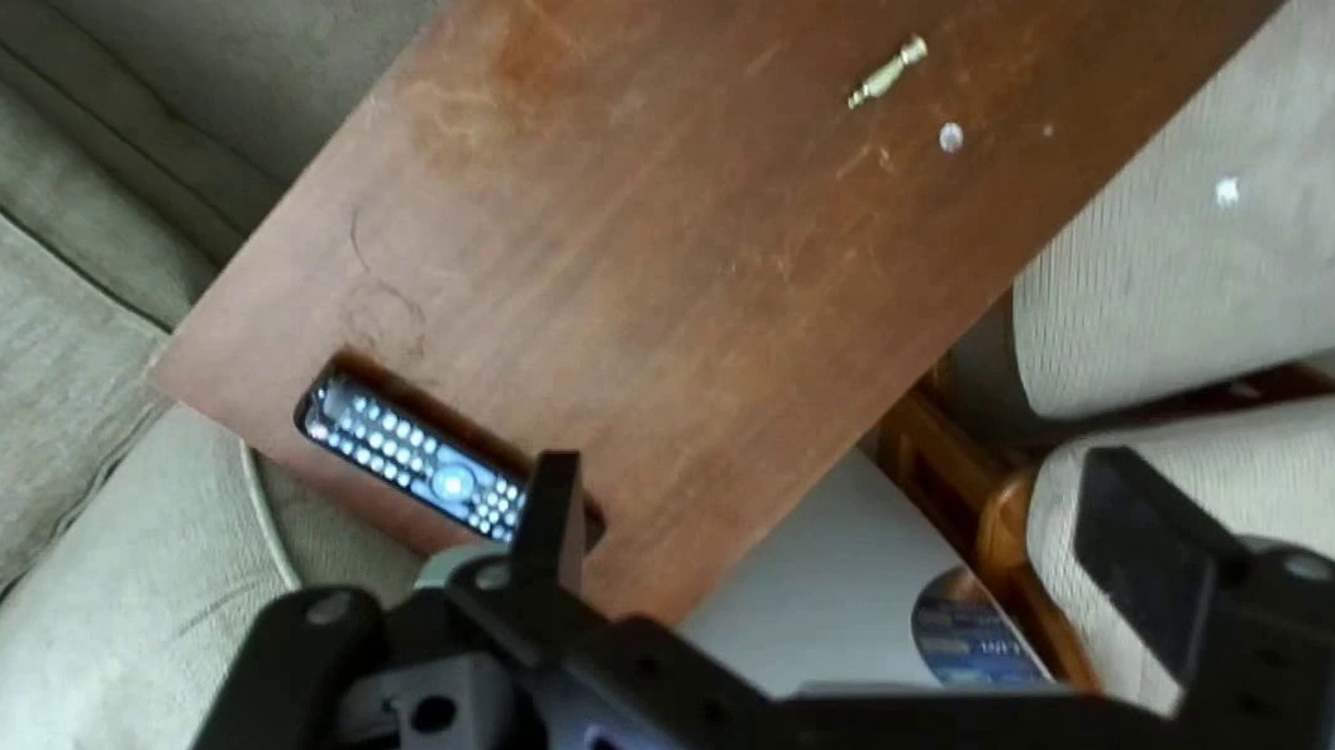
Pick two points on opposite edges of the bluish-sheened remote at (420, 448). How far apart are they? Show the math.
True span ≈ 4.4 cm
Edges: (397, 487), (433, 427)
Span in pixels = √((433 − 397)² + (487 − 427)²) = 70 px
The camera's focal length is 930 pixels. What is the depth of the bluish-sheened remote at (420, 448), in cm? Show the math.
Depth = focal length × true span ÷ span in pixels = 930 × 4.4 ÷ 70 = 58.5 cm
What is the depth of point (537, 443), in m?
0.613
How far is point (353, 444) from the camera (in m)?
0.558
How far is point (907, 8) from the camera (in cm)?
55.8
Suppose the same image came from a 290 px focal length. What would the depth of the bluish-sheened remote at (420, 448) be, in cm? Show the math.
Depth = focal length × true span ÷ span in pixels = 290 × 4.4 ÷ 70 = 18.2 cm
